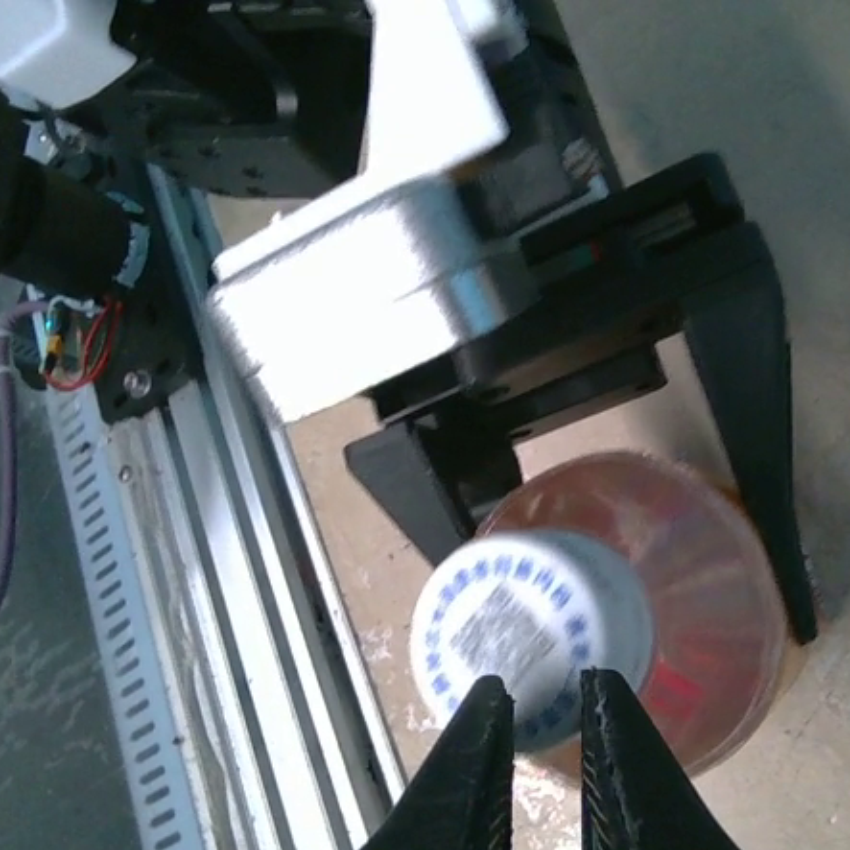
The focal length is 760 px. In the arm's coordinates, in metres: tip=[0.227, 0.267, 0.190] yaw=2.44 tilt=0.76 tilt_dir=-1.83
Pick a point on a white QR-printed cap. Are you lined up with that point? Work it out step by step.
White QR-printed cap: at (530, 609)
Spot straight below the gripper: (549, 712)
Offset right in the picture: about -0.001 m
Offset up in the picture: about 0.014 m
Picture right, in the arm's axes = (cos(yaw), sin(yaw)) = (cos(2.44), sin(2.44)) = (-0.764, 0.645)
Picture up, in the arm's axes = (-sin(yaw), cos(yaw)) = (-0.645, -0.764)
Move = offset right * picture right + offset up * picture up = -0.001 * (-0.764, 0.645) + 0.014 * (-0.645, -0.764) = (-0.008, -0.011) m
Target = tip + move = (0.227, 0.267) + (-0.008, -0.011) = (0.219, 0.256) m
Distance to move = sqrt((-0.008)^2 + (-0.011)^2) = 0.014 m
Lined up (within 0.02 m)? 0.014 < 0.02, so yes
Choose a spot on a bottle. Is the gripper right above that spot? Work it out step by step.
Bottle: at (662, 576)
Spot straight below the gripper: (549, 712)
Offset right in the picture: about 0.007 m
Offset up in the picture: about 0.018 m
Picture right, in the arm's axes = (cos(yaw), sin(yaw)) = (cos(2.44), sin(2.44)) = (-0.764, 0.645)
Picture up, in the arm's axes = (-sin(yaw), cos(yaw)) = (-0.645, -0.764)
Move = offset right * picture right + offset up * picture up = 0.007 * (-0.764, 0.645) + 0.018 * (-0.645, -0.764) = (-0.017, -0.009) m
Target = tip + move = (0.227, 0.267) + (-0.017, -0.009) = (0.210, 0.258) m
Distance to move = sqrt((-0.017)^2 + (-0.009)^2) = 0.019 m
Lined up (within 0.02 m)? 0.019 < 0.02, so yes
